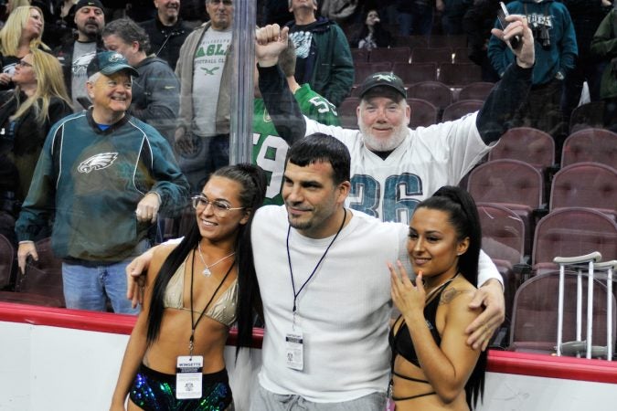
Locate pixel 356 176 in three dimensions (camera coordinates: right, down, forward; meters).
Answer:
(0.18, -0.11, 3.35)

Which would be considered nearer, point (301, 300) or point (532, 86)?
point (301, 300)

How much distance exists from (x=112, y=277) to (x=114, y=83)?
0.83 m

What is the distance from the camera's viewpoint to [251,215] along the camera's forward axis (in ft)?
9.45

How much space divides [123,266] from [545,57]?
1860 mm

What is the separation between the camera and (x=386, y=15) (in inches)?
150

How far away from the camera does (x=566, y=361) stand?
2770 millimetres

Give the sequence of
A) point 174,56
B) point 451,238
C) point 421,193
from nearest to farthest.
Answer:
point 451,238 < point 421,193 < point 174,56

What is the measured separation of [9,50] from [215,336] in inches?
78.7

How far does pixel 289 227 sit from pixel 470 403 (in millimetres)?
770

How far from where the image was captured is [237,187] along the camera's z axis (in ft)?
9.51

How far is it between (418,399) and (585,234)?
1102 millimetres

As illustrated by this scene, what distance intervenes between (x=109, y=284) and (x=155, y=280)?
2.61 ft

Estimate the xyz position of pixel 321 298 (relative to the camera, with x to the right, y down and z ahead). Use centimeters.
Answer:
(4, 28, 262)

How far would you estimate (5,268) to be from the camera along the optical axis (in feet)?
13.0

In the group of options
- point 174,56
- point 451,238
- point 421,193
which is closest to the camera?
point 451,238

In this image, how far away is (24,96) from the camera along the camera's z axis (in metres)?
4.10

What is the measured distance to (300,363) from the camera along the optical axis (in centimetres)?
261

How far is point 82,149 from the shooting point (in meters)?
3.73

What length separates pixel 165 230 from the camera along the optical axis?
11.9 ft

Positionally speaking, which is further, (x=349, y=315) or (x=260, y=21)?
(x=260, y=21)

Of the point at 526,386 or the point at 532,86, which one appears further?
the point at 532,86

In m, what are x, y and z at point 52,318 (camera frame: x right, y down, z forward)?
(-0.99, 0.44, 3.41)
